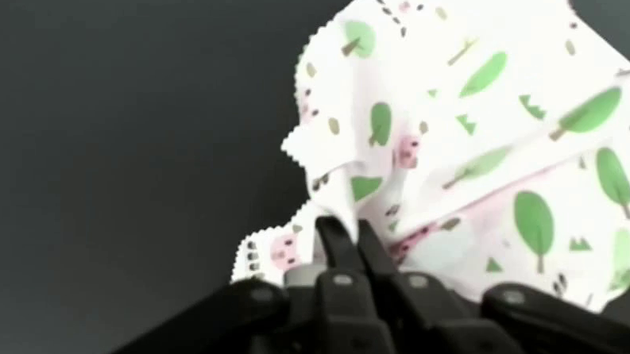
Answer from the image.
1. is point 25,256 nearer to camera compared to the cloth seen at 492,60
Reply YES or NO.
NO
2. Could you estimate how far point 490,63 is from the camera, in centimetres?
around 19.7 centimetres
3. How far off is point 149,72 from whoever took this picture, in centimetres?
around 22.7 centimetres
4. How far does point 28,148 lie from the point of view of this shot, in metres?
around 0.239 metres
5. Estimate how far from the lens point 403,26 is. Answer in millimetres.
around 200 millimetres
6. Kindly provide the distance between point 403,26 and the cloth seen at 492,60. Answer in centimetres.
around 3.0 centimetres
